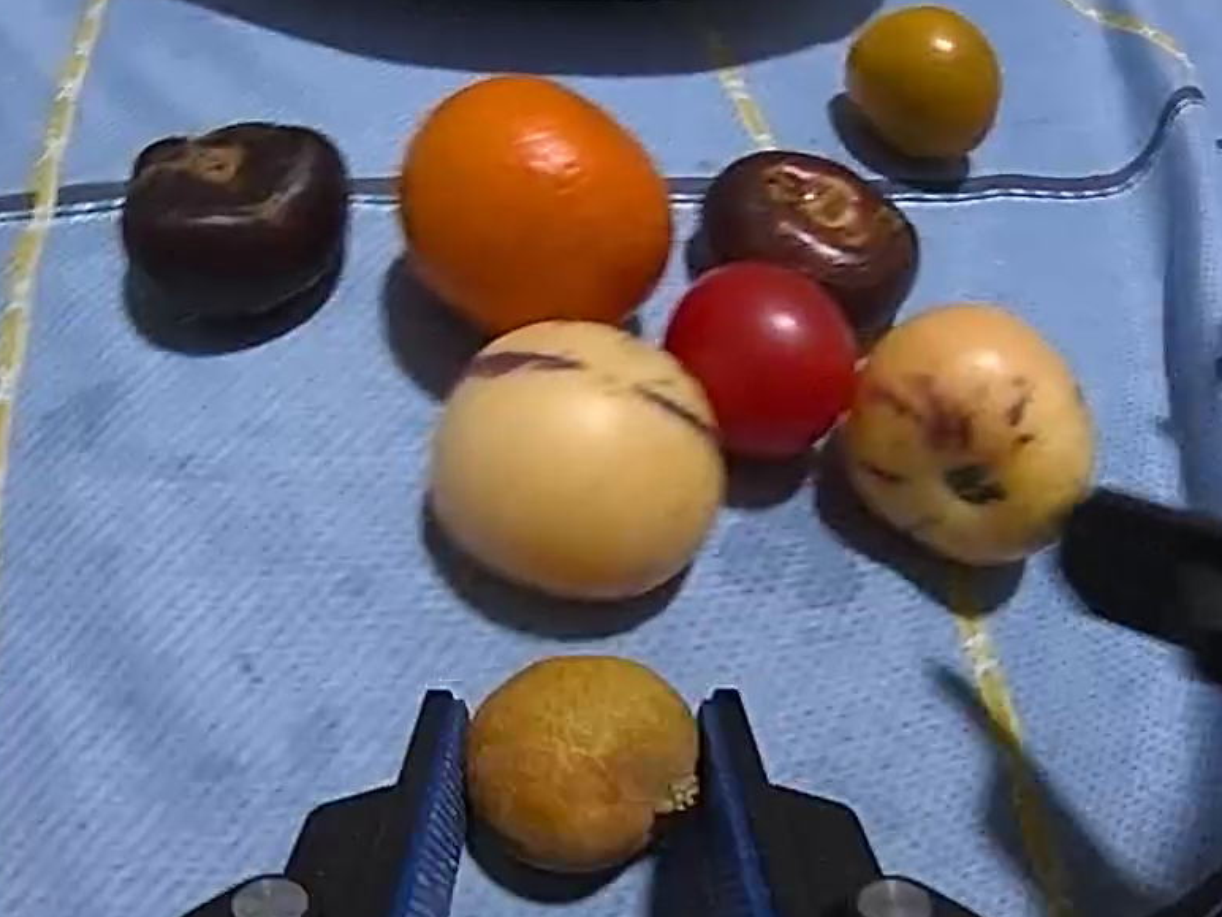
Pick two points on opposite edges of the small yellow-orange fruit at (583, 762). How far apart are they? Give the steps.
True span ≈ 2.6 cm
Opposite edges: (583, 658), (583, 875)
Apparent span = 875 - 658 = 217 px
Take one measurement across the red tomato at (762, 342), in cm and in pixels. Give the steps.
True span ≈ 3.1 cm
Opposite edges: (718, 266), (820, 441)
Apparent span = √((820 - 718)² + (441 - 266)²) = 203 px
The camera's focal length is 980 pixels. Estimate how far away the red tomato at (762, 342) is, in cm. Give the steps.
Distance = focal length × true span / apparent span = 980 × 3.1 / 203 = 15.0 cm
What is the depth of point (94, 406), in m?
0.15
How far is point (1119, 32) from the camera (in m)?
0.26
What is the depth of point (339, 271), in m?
0.17
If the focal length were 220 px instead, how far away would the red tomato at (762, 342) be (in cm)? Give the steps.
Distance = focal length × true span / apparent span = 220 × 3.1 / 203 = 3.4 cm
